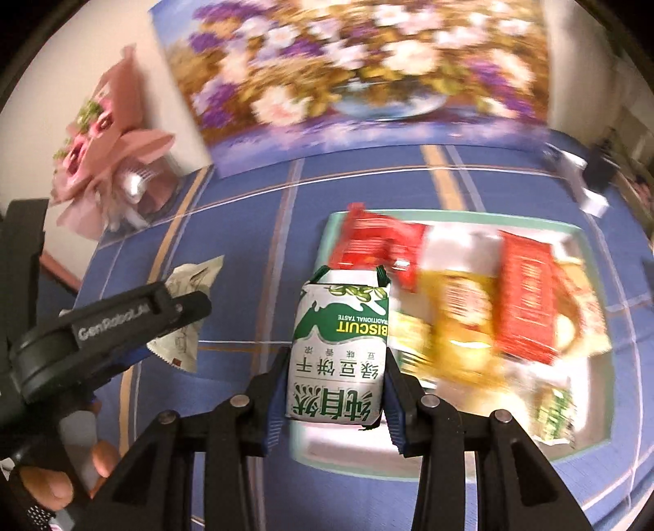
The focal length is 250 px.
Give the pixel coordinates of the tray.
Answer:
(595, 408)

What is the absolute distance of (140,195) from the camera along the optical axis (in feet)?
0.975

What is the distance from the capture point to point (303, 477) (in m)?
0.169

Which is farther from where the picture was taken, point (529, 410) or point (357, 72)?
point (357, 72)

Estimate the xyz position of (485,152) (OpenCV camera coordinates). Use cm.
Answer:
(23.9, -20.7, 29.3)

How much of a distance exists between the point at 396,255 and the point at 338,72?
0.276 metres

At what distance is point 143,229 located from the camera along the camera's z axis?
16.39 inches

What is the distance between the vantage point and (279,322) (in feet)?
0.801

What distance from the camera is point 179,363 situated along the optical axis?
13.9 cm

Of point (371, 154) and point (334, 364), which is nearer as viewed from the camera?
point (334, 364)

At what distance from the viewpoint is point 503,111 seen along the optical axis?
0.243 m

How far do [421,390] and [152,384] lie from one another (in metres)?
0.319

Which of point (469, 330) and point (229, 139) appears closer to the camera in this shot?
point (469, 330)

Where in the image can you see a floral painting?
(360, 70)

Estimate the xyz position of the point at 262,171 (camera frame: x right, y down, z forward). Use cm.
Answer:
(-11.4, -19.3, 37.9)

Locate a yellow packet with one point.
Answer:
(458, 315)

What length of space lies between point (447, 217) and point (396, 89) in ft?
0.690

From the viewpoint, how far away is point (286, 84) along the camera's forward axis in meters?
0.269

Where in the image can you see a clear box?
[453, 422]

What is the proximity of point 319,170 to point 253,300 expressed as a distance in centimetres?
21.2

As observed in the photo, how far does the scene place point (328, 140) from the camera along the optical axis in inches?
13.44
